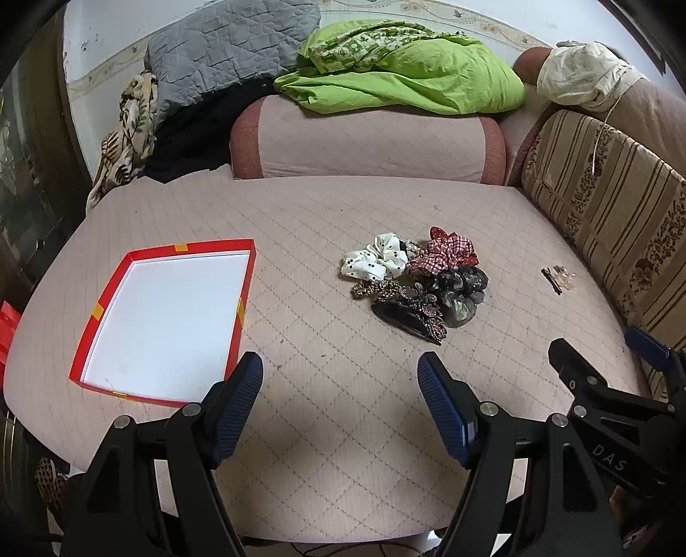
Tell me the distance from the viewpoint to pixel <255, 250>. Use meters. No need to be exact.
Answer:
about 0.42 meters
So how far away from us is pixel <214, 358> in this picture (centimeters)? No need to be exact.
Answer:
about 28 centimeters
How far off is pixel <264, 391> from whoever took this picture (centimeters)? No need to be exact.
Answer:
about 26 centimeters
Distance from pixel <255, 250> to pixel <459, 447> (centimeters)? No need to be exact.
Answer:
about 42 centimeters
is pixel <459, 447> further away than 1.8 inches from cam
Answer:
yes
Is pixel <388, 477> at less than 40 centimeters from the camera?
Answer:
yes
